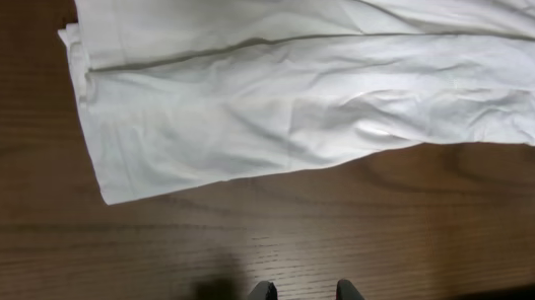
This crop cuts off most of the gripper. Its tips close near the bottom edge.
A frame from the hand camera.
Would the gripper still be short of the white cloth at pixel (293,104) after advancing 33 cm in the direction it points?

No.

